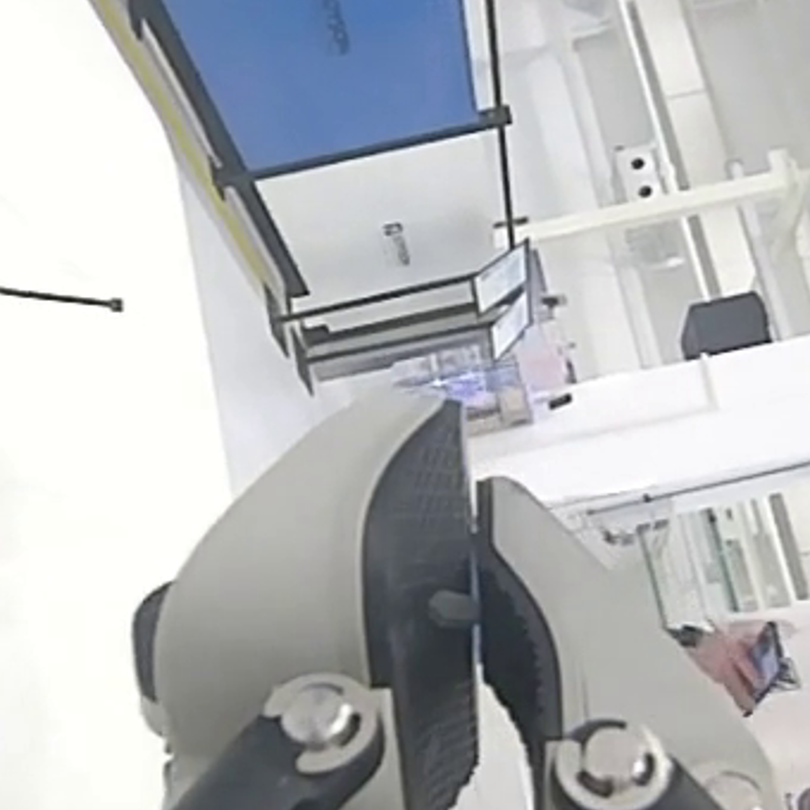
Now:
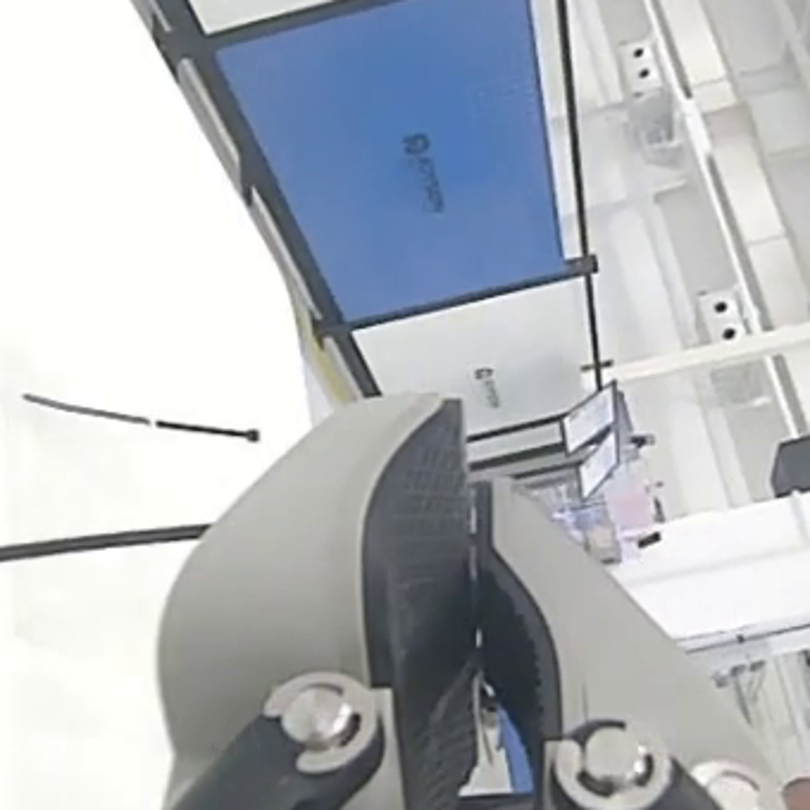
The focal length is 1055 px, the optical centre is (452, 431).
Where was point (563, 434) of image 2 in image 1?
[474, 294]
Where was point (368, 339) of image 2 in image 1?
[272, 191]
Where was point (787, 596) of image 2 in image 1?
[692, 457]
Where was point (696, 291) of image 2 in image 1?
[613, 146]
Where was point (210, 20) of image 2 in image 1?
out of view
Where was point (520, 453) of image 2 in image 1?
[431, 313]
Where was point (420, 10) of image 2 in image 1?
out of view
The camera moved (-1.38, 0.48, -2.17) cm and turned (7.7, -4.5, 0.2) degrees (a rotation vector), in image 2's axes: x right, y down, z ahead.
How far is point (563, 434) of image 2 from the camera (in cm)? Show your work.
Match in image 1: (474, 294)
Lens distortion: small
Corrected for the turn = (474, 294) rotated by (-7.7, 4.5, -0.2) degrees = (557, 436)
Disparity in x = 557 − 563 = -6 px, too small to triangulate
Depth ≈ 356.5 cm
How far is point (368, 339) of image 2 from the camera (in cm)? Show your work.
Match in image 1: (272, 191)
Lens distortion: small
Corrected for the turn = (272, 191) rotated by (-7.7, 4.5, -0.2) degrees = (359, 339)
Disparity in x = 359 − 368 = -9 px, too small to triangulate
Depth ≈ 304.8 cm
